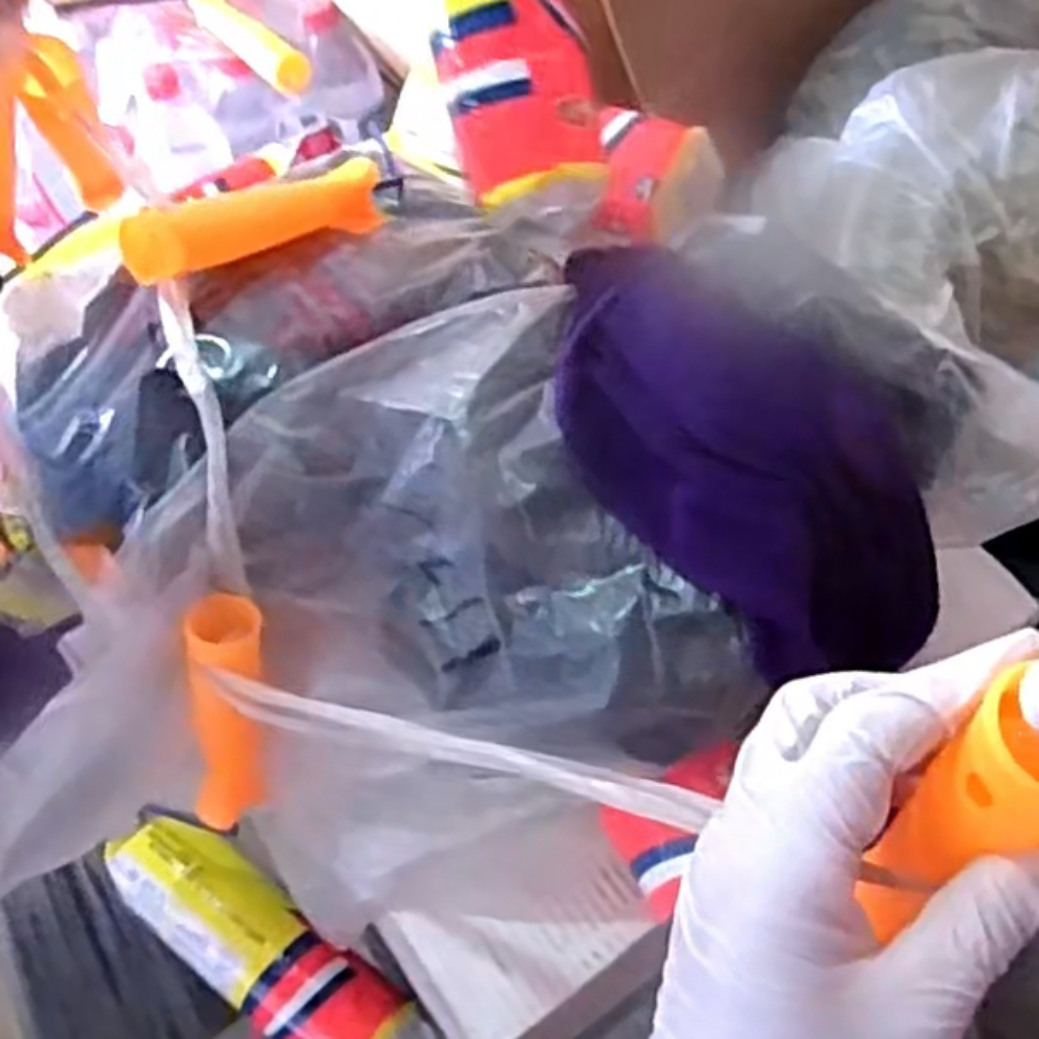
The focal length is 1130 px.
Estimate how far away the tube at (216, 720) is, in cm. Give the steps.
Edges: (224, 591), (222, 831)
Physical size: about 12.0 cm
Apparent size = sqrt((224 - 222)^2 + (831 - 591)^2) = 240 px
Distance = focal length * physical size / apparent size = 1130 * 12.0 / 240 = 56.5 cm
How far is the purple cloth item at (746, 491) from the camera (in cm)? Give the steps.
Edges: (567, 260), (926, 642)
Physical size: about 24.0 cm
Apparent size = sqrt((926 - 567)^2 + (642 - 260)^2) = 524 px
Distance = focal length * physical size / apparent size = 1130 * 24.0 / 524 = 51.8 cm
